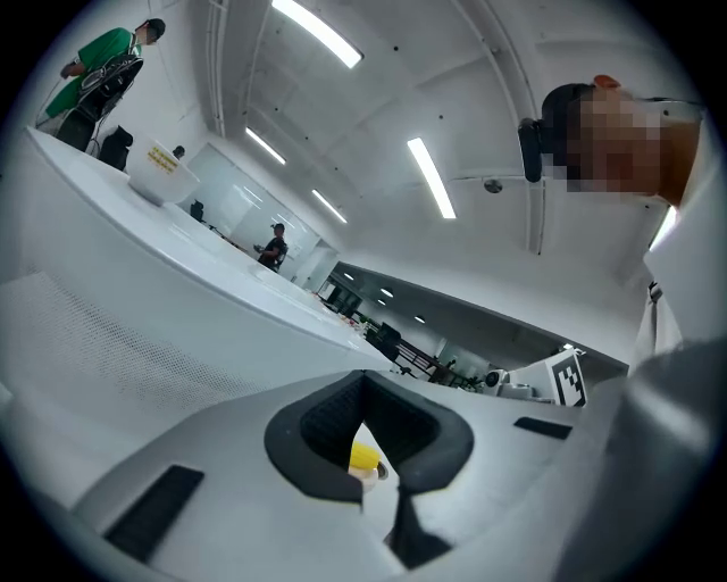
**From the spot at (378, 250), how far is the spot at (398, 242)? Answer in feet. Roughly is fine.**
2 ft

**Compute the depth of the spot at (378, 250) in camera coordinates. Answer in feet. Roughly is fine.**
15 ft

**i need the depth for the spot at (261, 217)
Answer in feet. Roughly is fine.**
14 ft

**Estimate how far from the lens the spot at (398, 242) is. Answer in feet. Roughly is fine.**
14 ft

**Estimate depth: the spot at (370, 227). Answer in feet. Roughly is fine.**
17 ft

